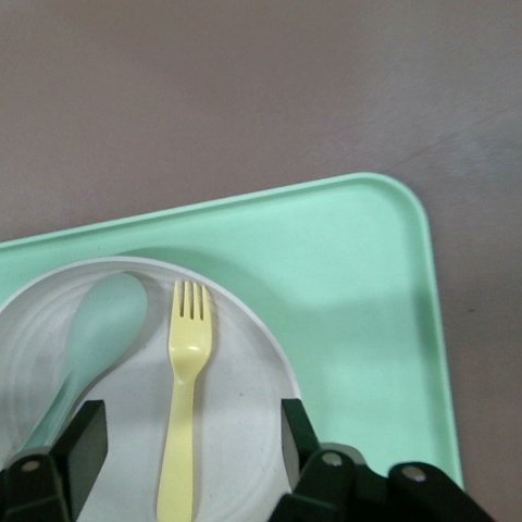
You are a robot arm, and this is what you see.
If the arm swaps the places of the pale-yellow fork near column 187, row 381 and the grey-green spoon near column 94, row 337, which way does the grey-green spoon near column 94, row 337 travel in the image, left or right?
right
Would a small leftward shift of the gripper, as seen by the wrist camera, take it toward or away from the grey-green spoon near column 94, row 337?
toward
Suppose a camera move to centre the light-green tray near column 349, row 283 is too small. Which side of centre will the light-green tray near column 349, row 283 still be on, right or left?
right
